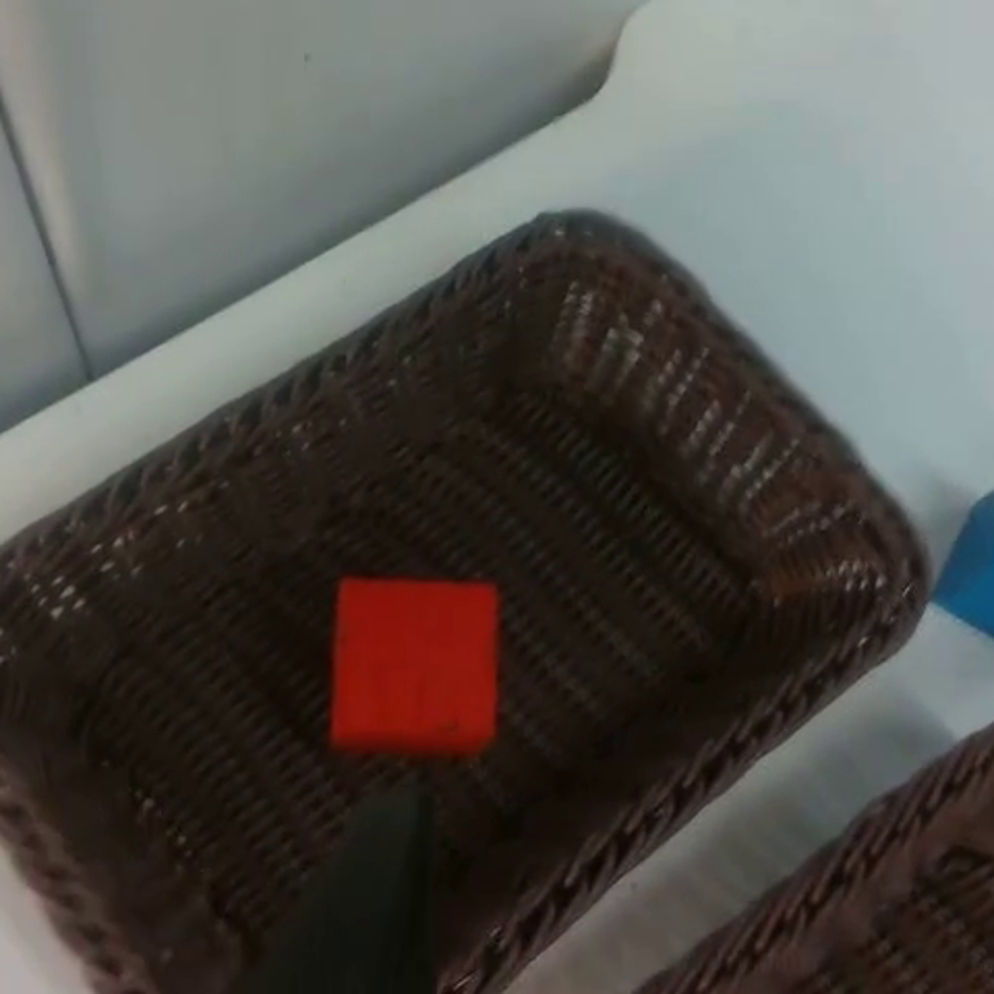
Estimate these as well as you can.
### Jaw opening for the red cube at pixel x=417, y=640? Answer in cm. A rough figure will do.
5cm

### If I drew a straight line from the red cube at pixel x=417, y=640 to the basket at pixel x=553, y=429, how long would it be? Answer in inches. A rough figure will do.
5in

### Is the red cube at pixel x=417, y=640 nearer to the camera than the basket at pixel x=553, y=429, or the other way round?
the red cube

